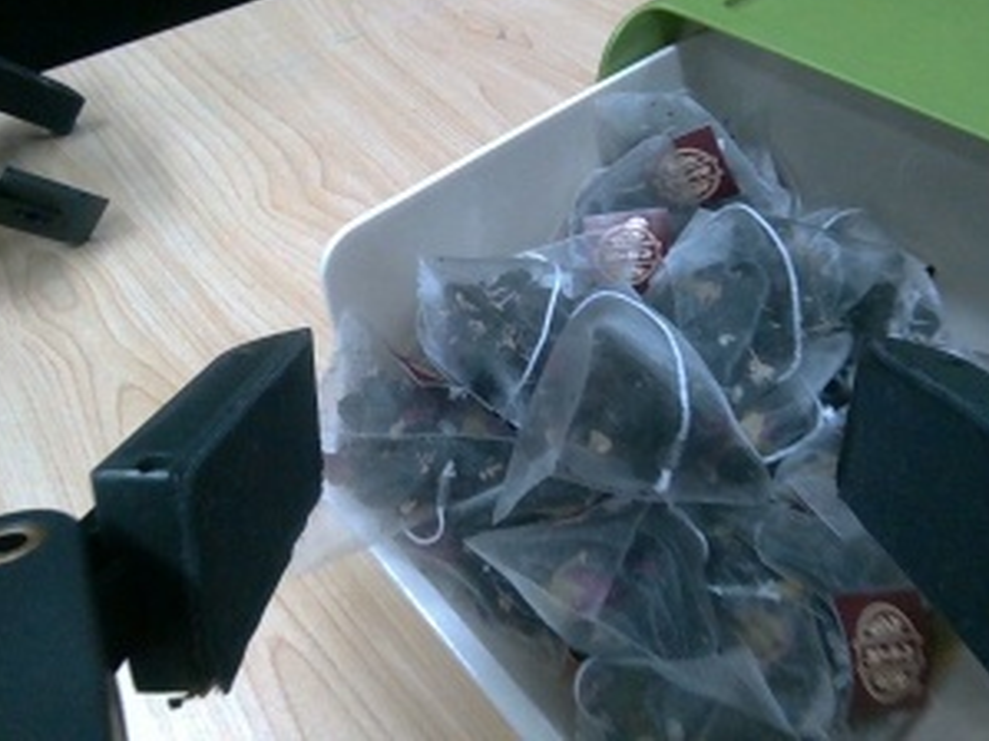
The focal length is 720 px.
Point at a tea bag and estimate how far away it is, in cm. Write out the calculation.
Pixel: (633, 435)
Edge pixels: (618, 294), (631, 492)
Apparent span = sqrt((631 - 618)**2 + (492 - 294)**2) = 198 px
Actual span ~ 3.7 cm
Depth = focal length * actual span / apparent span = 720 * 3.7 / 198 = 13.5 cm
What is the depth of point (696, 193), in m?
0.174
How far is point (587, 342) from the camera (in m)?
0.134
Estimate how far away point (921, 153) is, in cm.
17.3
